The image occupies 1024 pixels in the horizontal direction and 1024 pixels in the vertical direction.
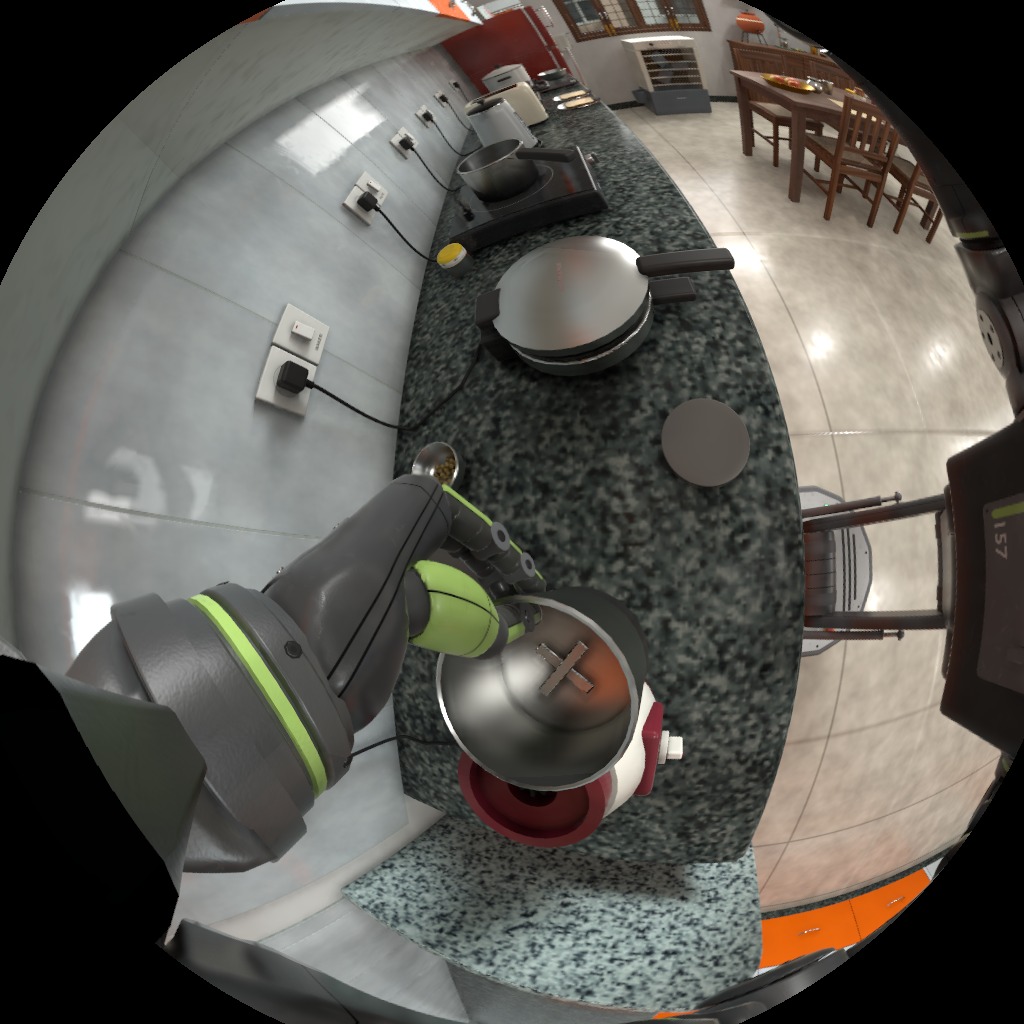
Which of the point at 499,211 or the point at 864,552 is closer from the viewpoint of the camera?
the point at 499,211

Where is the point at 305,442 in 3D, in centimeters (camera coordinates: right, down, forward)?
(-29.3, -9.9, 41.0)

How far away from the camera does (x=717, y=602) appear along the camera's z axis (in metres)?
0.328

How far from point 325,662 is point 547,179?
84.1cm

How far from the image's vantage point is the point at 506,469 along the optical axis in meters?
0.473

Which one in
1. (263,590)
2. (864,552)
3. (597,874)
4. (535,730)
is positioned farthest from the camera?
(864,552)

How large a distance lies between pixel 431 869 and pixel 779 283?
235.3 cm

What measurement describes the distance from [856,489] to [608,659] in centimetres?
140.1

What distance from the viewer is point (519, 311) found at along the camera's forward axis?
380mm

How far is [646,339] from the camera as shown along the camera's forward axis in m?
0.405

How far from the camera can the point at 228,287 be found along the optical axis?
26.4 cm

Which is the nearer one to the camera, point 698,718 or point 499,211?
point 698,718

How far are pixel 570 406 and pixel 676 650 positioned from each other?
34.2 centimetres

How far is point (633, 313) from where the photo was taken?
1.074 ft

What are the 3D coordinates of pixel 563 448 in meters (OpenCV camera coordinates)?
(0.068, -0.084, 0.440)

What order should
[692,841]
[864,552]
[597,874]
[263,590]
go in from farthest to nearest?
[864,552], [597,874], [692,841], [263,590]

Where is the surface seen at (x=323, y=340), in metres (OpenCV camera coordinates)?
(-0.291, -0.265, 0.419)

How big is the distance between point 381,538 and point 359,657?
0.123 feet

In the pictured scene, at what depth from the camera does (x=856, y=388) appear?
804mm

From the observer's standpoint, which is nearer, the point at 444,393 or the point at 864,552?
the point at 444,393

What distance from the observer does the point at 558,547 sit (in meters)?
0.424

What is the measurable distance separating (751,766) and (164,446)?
2.583 feet

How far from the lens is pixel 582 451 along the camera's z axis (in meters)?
0.427
